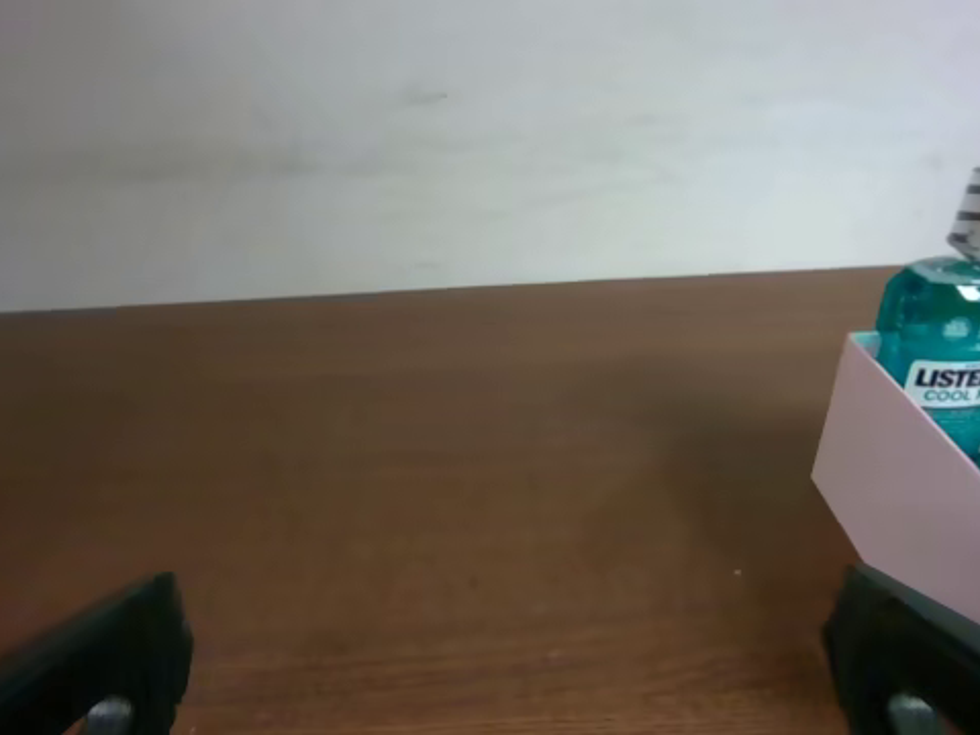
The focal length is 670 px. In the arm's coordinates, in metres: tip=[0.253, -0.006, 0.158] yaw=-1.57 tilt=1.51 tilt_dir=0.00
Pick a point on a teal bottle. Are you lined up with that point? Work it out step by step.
Teal bottle: pixel (972, 307)
Spot straight below the gripper: below the image
Offset right in the image: about 0.192 m
Offset up in the image: about 0.186 m
Image right, in the arm's axes = (cos(yaw), sin(yaw)) = (cos(-1.57), sin(-1.57)) = (0.001, -1.000)
Image up, in the arm's axes = (-sin(yaw), cos(yaw)) = (1.000, 0.001)
Move = offset right * image right + offset up * image up = 0.192 * (0.001, -1.000) + 0.186 * (1.000, 0.001) = (0.186, -0.192) m
Goal = tip + move = (0.253, -0.006) + (0.186, -0.192) = (0.439, -0.198) m
Distance to move = sqrt(0.186^2 + (-0.192)^2) = 0.267 m
Lined up (within 0.02 m)? 0.267 >= 0.02, so no
